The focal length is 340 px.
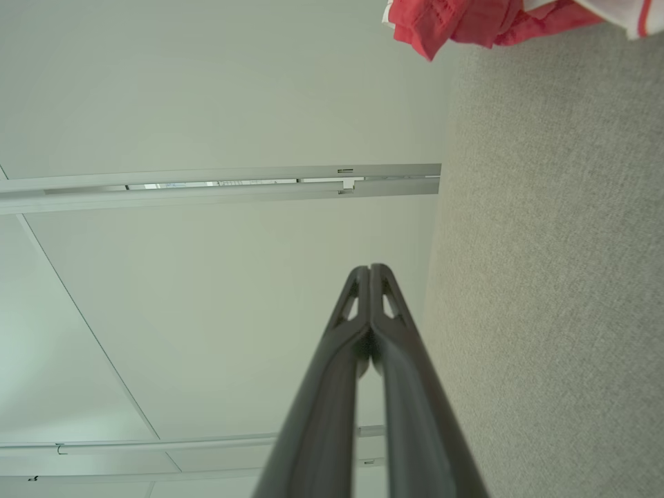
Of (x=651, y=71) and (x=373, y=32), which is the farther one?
(x=373, y=32)

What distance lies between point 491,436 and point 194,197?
2.252ft

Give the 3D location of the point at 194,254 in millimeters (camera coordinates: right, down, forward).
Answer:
(-317, 13, 820)

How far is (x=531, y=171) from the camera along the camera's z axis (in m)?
0.21

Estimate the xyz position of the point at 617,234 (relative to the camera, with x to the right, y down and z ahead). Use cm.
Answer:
(13.1, -0.6, 14.5)

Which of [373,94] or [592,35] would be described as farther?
[373,94]

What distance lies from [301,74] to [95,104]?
1.274ft

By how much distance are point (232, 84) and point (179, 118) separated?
0.413ft

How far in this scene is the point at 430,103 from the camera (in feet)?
2.23

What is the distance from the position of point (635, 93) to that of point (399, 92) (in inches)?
22.74

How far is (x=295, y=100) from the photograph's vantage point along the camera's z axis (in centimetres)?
66.1

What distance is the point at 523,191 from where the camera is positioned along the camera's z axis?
218 mm

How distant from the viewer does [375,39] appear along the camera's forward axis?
0.61 metres

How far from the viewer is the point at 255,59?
621mm

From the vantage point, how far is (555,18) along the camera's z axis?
17.0 centimetres

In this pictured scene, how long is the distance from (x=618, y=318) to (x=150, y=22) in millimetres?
748

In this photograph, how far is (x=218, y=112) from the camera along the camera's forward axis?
66.9cm

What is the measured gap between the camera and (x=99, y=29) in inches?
23.22

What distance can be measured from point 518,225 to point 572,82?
0.09 metres

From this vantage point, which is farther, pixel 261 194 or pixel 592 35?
pixel 261 194

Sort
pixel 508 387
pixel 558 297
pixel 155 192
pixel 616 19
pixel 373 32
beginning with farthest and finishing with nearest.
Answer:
1. pixel 155 192
2. pixel 373 32
3. pixel 508 387
4. pixel 558 297
5. pixel 616 19

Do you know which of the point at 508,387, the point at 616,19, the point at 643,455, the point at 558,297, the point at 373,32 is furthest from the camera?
the point at 373,32

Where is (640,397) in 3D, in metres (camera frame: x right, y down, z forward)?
(0.137, 0.066, 0.136)
